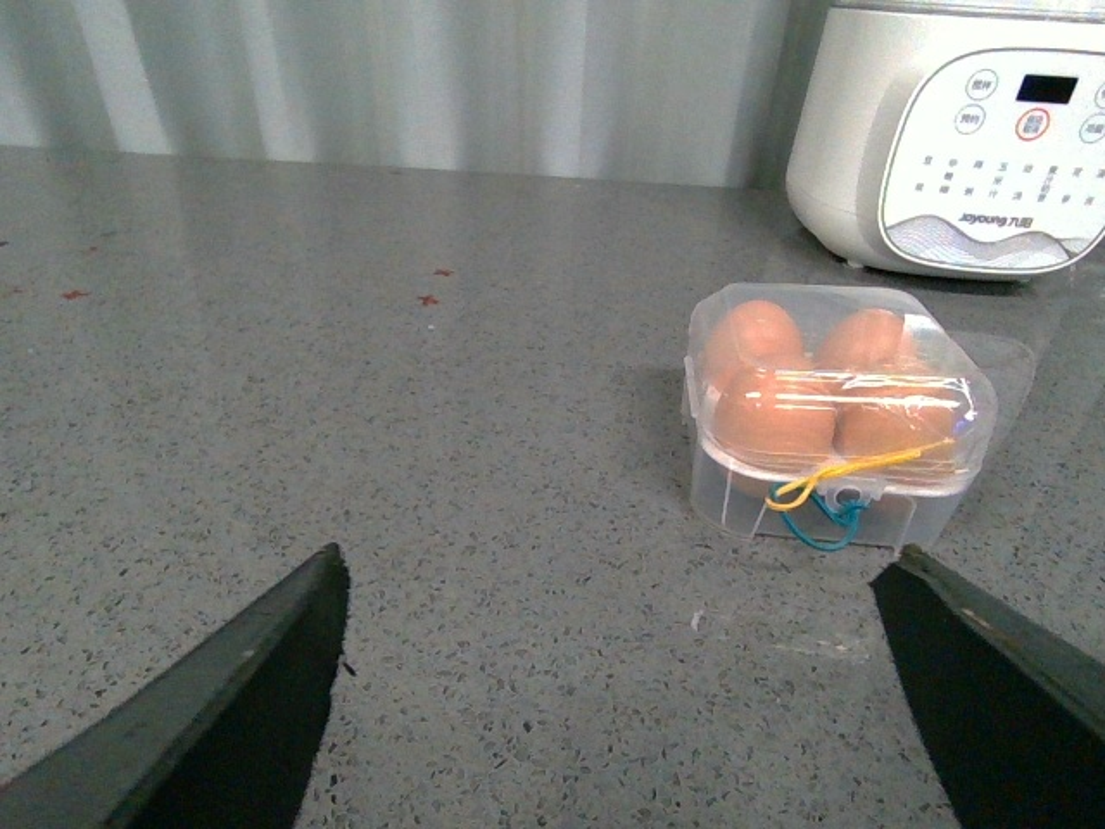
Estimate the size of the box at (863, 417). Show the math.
True span: about 10.1 cm
Endpoints: (685, 411), (992, 423)
Span in pixels = sqrt((992 - 685)^2 + (423 - 411)^2) = 307 px
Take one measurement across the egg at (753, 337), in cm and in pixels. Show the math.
True span: about 4.1 cm
Endpoints: (703, 359), (793, 320)
Span in pixels = sqrt((793 - 703)^2 + (359 - 320)^2) = 98 px
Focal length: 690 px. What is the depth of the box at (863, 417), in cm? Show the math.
Distance from the camera = focal length * true span / span in pixels = 690 * 10.1 / 307 = 22.7 cm
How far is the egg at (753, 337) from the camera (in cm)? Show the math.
Distance from the camera = focal length * true span / span in pixels = 690 * 4.1 / 98 = 28.9 cm
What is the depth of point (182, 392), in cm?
31.9
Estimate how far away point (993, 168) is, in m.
0.426
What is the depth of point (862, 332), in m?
0.277
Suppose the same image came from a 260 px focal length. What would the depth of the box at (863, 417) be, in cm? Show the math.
Distance from the camera = focal length * true span / span in pixels = 260 * 10.1 / 307 = 8.6 cm
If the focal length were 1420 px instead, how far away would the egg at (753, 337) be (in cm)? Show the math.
Distance from the camera = focal length * true span / span in pixels = 1420 * 4.1 / 98 = 59.4 cm
